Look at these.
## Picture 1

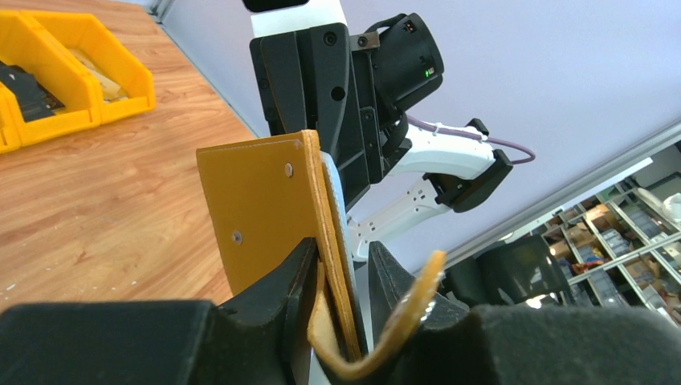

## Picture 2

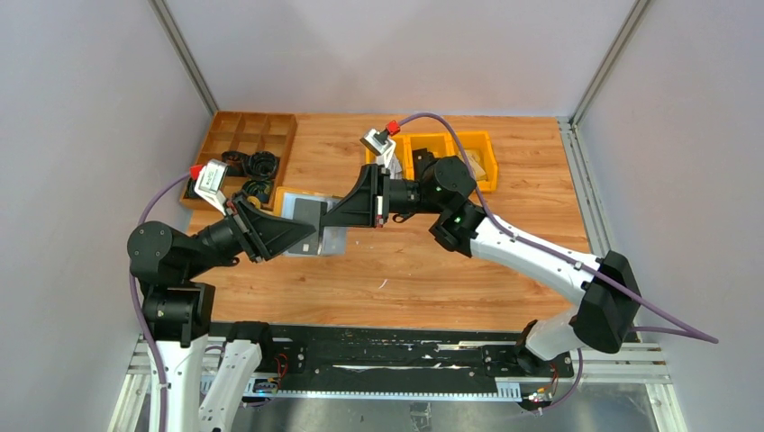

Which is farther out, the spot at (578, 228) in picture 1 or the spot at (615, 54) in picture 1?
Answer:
spot at (578, 228) in picture 1
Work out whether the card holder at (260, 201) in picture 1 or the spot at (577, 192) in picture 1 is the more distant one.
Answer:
spot at (577, 192) in picture 1
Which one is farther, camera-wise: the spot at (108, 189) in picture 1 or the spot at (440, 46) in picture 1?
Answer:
spot at (440, 46) in picture 1
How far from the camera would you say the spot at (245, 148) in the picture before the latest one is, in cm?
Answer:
14.0
